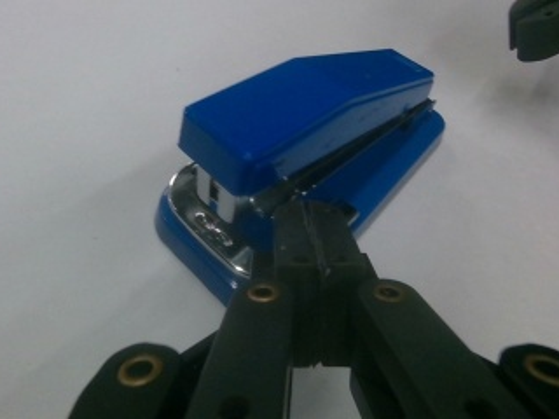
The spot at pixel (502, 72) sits 24 centimetres from the camera.
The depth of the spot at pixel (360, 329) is 7 centimetres.
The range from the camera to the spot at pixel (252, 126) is 9 centimetres.
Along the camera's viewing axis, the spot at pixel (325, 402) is 11 centimetres out.
